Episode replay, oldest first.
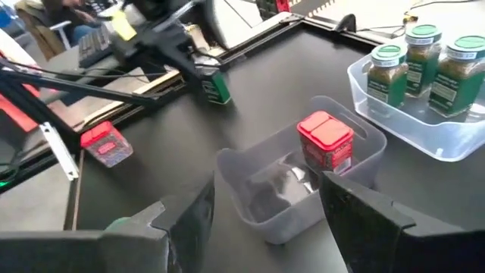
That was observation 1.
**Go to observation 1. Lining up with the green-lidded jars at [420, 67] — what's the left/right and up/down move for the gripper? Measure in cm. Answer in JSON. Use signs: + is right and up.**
{"right_cm": 26.3, "up_cm": 2.5}

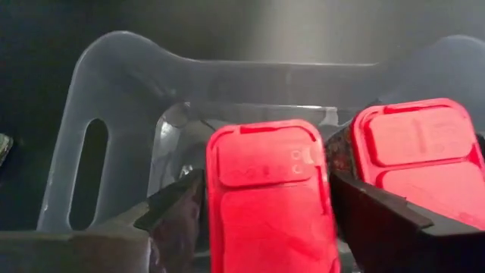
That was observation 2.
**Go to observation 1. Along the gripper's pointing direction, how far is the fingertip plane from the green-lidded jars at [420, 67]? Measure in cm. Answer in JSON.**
{"result_cm": 30.0}

